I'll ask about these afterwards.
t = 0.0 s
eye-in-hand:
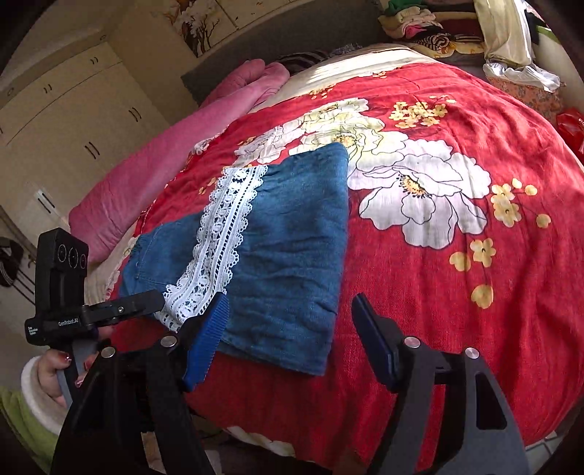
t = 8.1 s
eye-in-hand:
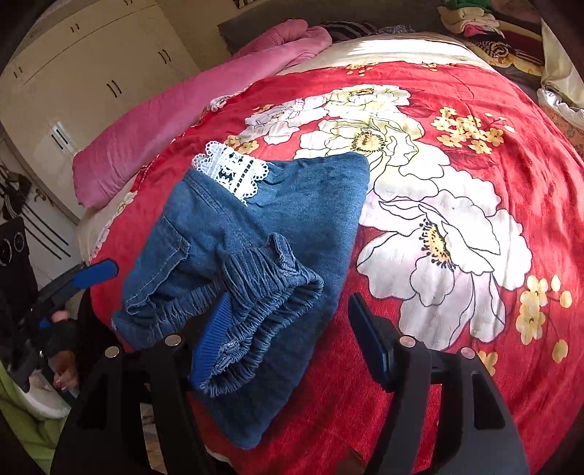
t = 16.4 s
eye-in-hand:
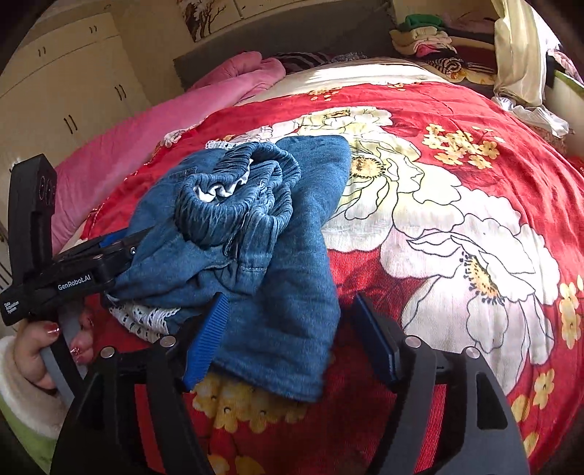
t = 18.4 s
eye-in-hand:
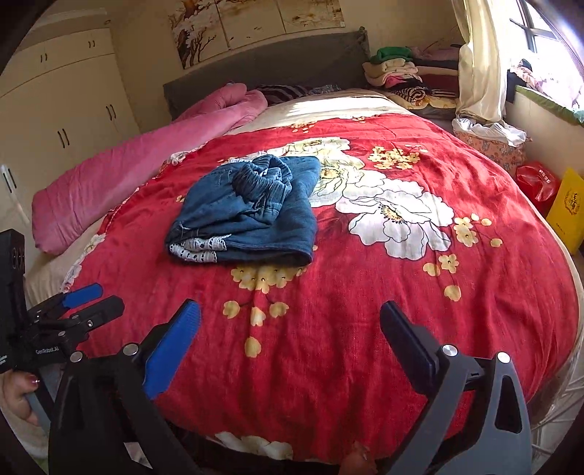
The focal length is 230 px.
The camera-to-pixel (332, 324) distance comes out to 16.4 cm.
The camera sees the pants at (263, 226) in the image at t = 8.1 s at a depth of 15.9 cm.
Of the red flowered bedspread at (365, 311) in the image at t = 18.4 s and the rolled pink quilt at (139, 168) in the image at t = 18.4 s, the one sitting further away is the rolled pink quilt.
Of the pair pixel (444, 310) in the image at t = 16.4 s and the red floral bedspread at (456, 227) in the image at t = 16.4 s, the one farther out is the red floral bedspread at (456, 227) in the image at t = 16.4 s.
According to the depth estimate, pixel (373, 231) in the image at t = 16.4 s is 13.8 cm from the camera.
